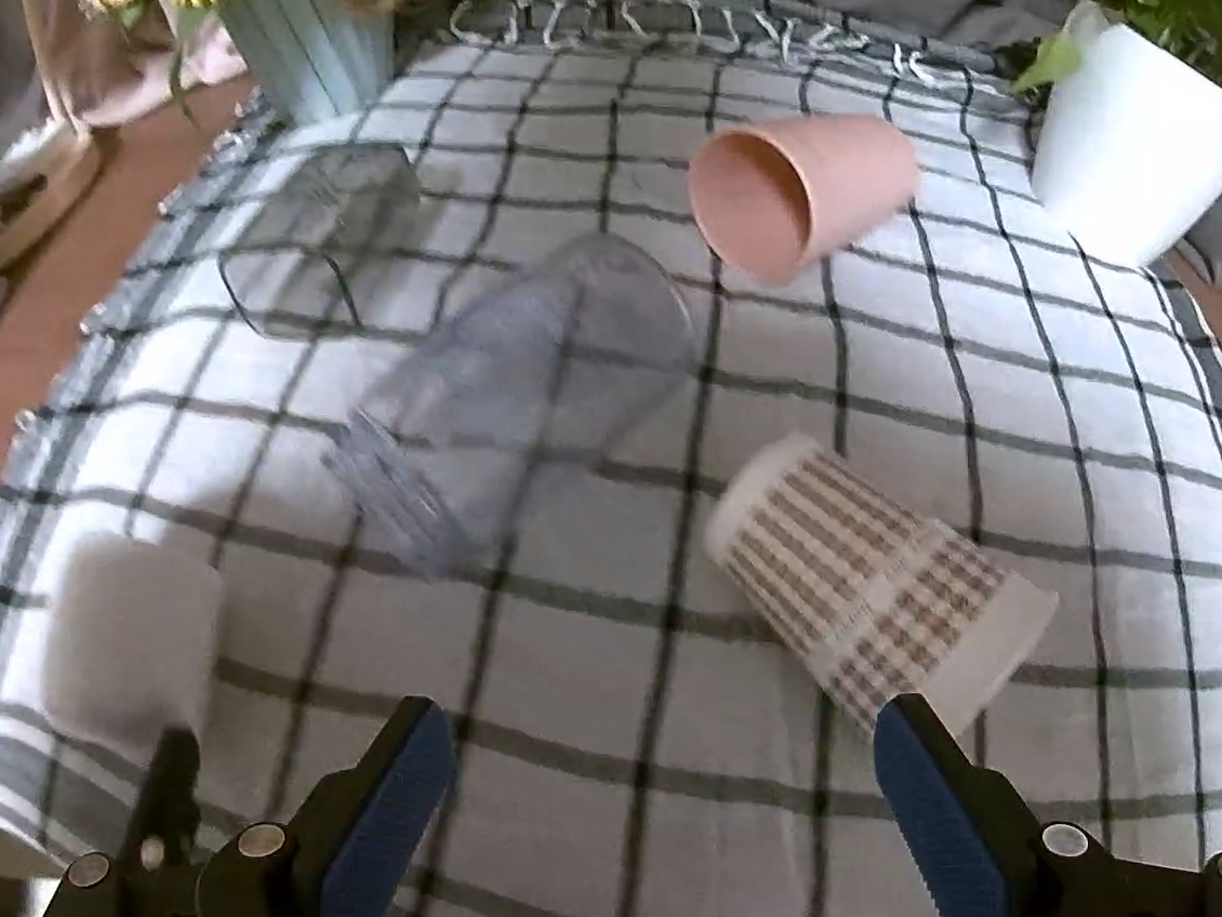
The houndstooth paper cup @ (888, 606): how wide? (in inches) 2.1 in.
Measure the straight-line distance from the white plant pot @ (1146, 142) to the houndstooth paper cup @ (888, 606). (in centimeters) 33.4 cm.
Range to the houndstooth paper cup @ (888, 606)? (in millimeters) 163 mm.
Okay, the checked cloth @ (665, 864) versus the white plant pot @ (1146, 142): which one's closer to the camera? The checked cloth.
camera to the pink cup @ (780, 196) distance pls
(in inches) 11.1 in.
